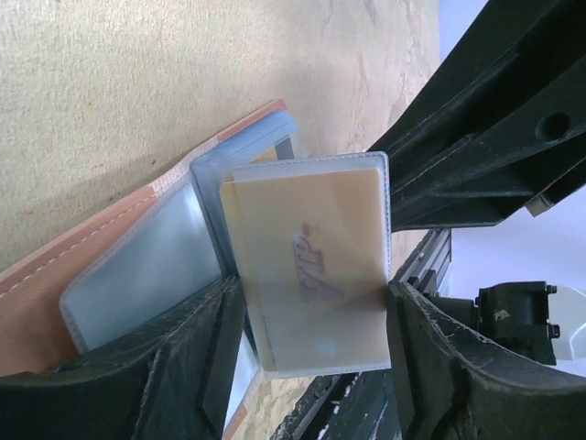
The spot at (86, 331) appears at a camera distance of one hundred six millimetres.
The spot at (293, 353) appears at a camera distance of one hundred forty-eight millimetres.
Along the camera's viewing axis, the spot at (124, 360) is seventy-seven millimetres out.
The camera is separated from the spot at (404, 323) by one hundred ten millimetres.
The range from the camera to the spot at (480, 371) is sixty-two millimetres.
